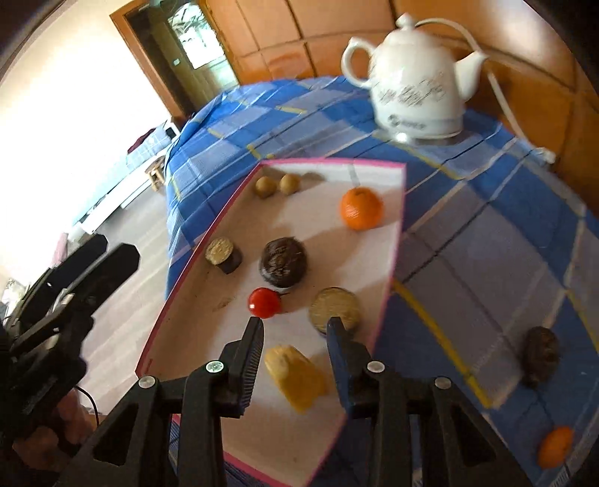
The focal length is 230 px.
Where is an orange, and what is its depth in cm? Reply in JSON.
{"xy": [360, 208], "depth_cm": 19.2}
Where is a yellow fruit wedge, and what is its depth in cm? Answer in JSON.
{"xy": [294, 374], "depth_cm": 13.1}
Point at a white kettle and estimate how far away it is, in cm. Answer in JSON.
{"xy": [419, 88], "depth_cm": 19.5}
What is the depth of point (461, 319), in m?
0.142
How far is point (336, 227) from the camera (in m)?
0.225
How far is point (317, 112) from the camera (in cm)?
37.0
